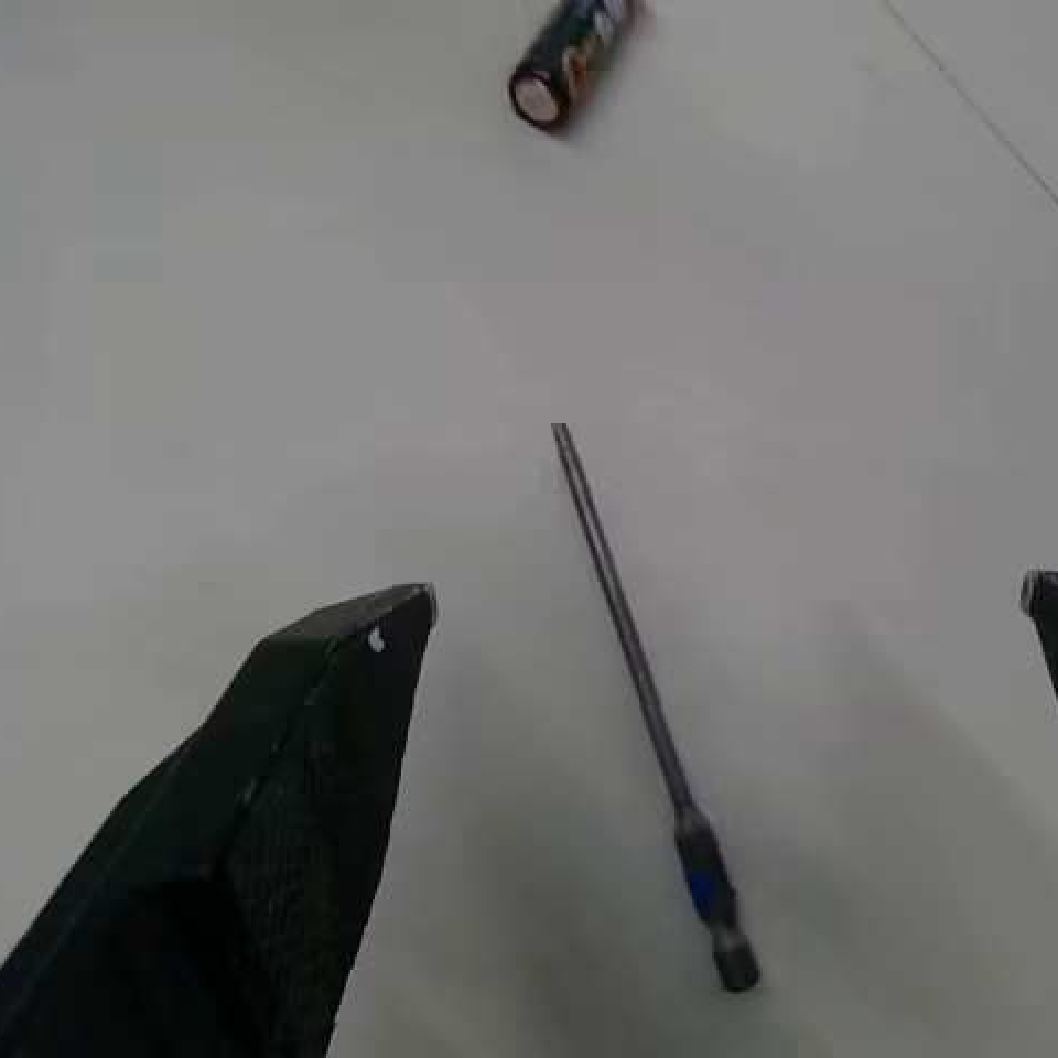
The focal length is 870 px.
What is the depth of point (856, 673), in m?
0.162
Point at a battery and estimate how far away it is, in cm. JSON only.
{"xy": [556, 76], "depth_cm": 19.2}
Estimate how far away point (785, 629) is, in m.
0.163
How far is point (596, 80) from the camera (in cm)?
20.5
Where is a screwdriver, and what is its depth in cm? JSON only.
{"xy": [708, 882], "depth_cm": 14.1}
